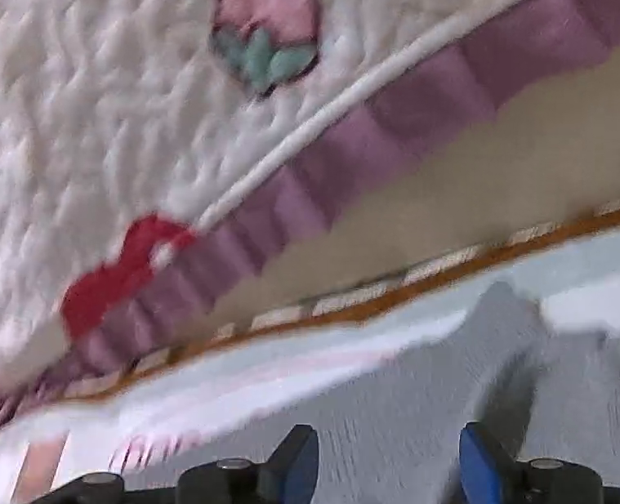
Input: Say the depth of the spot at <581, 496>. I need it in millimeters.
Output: about 81 millimeters
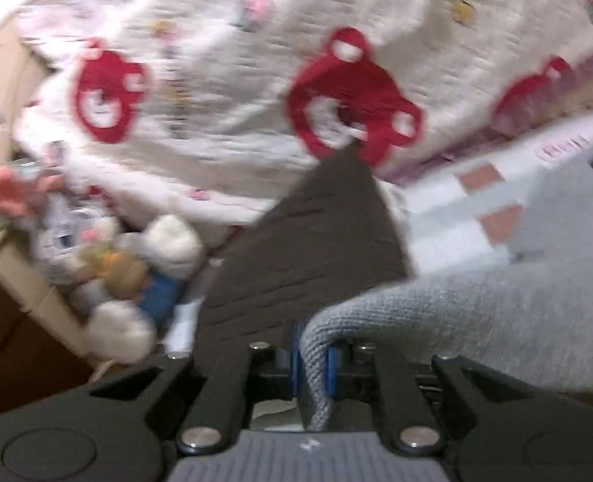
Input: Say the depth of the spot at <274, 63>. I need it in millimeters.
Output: about 673 millimeters
